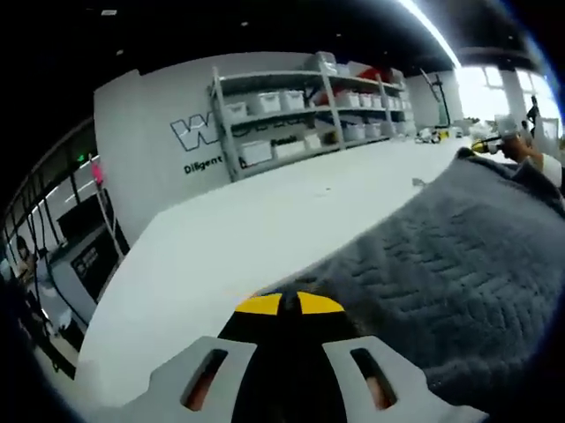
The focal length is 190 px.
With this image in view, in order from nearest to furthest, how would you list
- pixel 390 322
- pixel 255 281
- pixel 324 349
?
pixel 324 349
pixel 390 322
pixel 255 281

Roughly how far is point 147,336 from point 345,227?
0.270 metres

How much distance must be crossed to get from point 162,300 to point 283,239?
18.0cm

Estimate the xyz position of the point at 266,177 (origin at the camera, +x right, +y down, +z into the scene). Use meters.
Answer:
(-0.081, -0.138, 0.754)

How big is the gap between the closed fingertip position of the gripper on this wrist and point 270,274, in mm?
68

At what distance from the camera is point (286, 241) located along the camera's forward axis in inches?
9.70

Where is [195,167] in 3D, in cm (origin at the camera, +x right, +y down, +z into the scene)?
(-118.8, -57.3, 221.5)

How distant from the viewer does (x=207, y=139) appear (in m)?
2.215

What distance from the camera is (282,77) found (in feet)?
6.423

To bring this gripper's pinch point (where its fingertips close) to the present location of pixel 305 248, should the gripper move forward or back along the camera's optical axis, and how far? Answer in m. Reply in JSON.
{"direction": "forward", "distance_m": 0.094}

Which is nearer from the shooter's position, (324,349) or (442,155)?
(324,349)

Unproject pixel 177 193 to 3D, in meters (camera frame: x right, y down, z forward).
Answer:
(-1.420, -0.236, 2.144)

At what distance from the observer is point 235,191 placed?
64.6cm

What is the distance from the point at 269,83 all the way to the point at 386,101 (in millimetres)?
2273

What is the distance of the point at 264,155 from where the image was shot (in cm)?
225.7

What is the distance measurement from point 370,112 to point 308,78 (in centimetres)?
177.1

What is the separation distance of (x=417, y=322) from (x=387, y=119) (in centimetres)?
386.3

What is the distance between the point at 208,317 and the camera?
0.143m

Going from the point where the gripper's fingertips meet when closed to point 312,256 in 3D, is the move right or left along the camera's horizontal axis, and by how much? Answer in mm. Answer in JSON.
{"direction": "right", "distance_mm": 31}

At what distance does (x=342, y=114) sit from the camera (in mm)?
3096

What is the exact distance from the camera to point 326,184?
1.460 feet

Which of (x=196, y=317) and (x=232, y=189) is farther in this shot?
(x=232, y=189)

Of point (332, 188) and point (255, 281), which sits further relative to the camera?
point (332, 188)

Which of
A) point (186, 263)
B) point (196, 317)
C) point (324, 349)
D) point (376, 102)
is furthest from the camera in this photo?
point (376, 102)

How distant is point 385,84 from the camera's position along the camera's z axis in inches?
108.12

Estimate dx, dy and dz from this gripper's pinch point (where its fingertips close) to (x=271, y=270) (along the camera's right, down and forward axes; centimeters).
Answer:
(-1.3, 1.4, 7.0)

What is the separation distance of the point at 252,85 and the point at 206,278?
8.476ft
